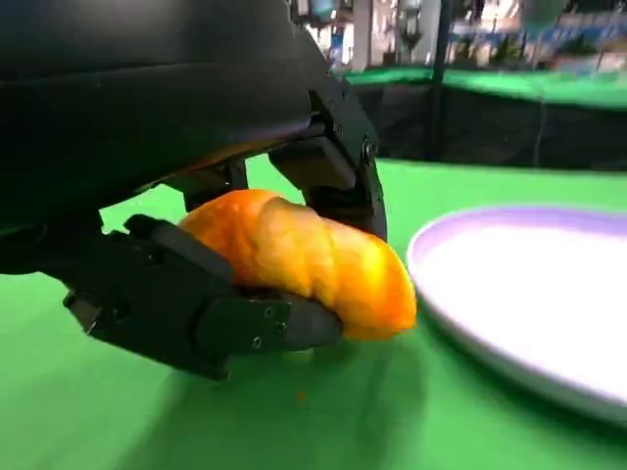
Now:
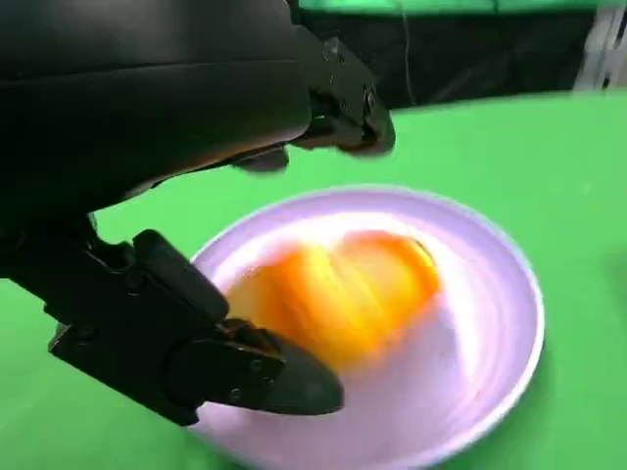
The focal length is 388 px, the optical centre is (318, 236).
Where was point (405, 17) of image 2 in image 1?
[543, 104]
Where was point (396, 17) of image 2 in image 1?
[534, 103]
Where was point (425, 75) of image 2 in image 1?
[554, 161]
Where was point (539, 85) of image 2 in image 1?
out of view
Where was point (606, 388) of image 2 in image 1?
out of view
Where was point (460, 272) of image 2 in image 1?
out of view
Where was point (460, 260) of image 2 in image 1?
out of view
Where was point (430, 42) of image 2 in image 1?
[565, 130]
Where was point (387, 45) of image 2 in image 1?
[520, 127]
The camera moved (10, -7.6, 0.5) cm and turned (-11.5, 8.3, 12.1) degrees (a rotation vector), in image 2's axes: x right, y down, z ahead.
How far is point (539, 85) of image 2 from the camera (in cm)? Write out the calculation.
In image 1: out of view, so can't triangulate
Depth by eye ≈ 82.6 cm
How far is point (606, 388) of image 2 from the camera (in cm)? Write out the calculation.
In image 1: out of view, so can't triangulate
Depth by eye ≈ 16.6 cm
